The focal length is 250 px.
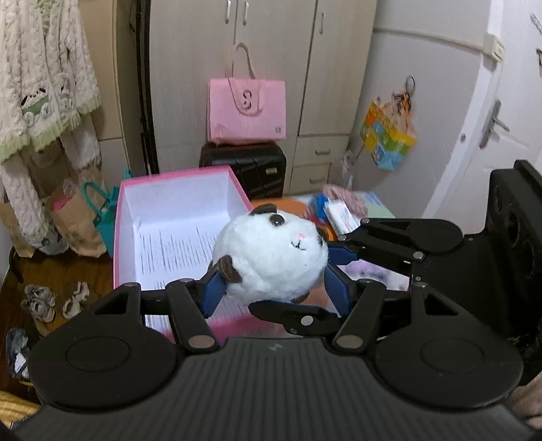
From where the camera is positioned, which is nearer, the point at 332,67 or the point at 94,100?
the point at 94,100

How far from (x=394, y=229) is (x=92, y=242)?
1122 millimetres

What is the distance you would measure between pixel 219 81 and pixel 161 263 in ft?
2.515

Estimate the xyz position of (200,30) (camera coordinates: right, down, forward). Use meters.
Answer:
(-0.279, -0.684, 0.763)

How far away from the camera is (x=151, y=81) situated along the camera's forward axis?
0.821 m

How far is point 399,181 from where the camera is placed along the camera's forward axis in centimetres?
104.1

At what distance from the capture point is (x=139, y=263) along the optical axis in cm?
37.7

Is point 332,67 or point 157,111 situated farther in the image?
point 332,67

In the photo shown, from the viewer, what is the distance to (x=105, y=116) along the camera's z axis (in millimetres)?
910

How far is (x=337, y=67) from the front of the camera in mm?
1057

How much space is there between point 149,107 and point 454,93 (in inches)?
47.04

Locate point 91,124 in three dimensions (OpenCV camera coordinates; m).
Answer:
(-0.817, -0.383, 0.875)

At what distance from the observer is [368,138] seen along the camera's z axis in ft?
3.505

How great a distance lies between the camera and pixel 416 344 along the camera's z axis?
5.3 cm

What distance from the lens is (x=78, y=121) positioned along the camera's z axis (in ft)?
2.383

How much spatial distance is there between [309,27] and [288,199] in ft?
2.750

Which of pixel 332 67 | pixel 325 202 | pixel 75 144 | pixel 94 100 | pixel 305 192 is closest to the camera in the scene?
pixel 325 202

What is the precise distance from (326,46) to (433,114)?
56.2cm

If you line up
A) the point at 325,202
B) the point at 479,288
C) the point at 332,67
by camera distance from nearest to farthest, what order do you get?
the point at 479,288 < the point at 325,202 < the point at 332,67

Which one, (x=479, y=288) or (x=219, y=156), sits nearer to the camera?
(x=479, y=288)

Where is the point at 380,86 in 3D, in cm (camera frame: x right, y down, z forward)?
(52.7, -60.6, 106.2)

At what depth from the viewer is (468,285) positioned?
11.3 centimetres

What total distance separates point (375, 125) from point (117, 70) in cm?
116.2
